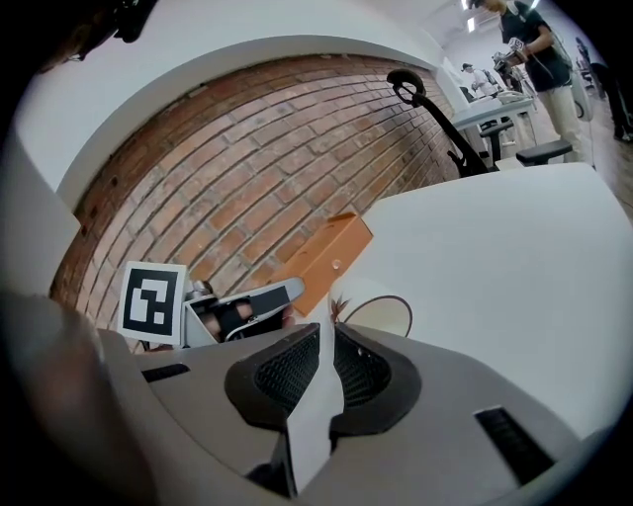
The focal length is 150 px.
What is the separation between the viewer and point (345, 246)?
1.044 feet

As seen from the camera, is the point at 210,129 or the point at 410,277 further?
the point at 210,129

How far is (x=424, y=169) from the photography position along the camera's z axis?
68.2cm

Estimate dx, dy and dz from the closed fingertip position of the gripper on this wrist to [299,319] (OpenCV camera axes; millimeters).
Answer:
(-44, 92, 193)

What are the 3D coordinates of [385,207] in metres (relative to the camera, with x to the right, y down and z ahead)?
(0.193, -0.140, 0.437)

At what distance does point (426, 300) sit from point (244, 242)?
39.8 cm

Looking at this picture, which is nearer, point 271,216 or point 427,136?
point 271,216

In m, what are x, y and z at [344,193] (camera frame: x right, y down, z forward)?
(0.071, -0.195, 0.476)

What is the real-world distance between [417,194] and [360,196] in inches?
7.83

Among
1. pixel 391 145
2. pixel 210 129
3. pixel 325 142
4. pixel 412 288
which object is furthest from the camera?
pixel 391 145

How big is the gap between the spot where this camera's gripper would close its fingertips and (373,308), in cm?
5.6

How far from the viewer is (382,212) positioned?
16.47 inches

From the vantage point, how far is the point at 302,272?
0.953 ft

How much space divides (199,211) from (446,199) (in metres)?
0.578

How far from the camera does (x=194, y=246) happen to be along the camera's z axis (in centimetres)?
30.8

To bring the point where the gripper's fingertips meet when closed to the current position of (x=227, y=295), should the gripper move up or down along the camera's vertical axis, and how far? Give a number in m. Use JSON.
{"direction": "down", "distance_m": 0.062}

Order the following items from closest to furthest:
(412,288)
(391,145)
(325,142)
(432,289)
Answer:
(432,289)
(412,288)
(325,142)
(391,145)

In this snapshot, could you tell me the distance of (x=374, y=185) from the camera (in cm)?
52.7

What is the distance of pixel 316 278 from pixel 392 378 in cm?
25.2

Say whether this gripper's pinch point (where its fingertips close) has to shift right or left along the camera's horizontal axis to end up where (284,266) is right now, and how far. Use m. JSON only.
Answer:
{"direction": "left", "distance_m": 0.098}

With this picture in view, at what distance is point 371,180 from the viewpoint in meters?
0.521

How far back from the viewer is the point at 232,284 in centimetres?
35.4

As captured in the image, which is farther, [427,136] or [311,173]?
[427,136]

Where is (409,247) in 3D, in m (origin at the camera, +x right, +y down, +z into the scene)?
(0.152, -0.007, 0.241)

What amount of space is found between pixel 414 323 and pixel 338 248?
20.2 centimetres

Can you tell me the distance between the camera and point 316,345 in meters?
0.098

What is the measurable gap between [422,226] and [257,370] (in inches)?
12.36
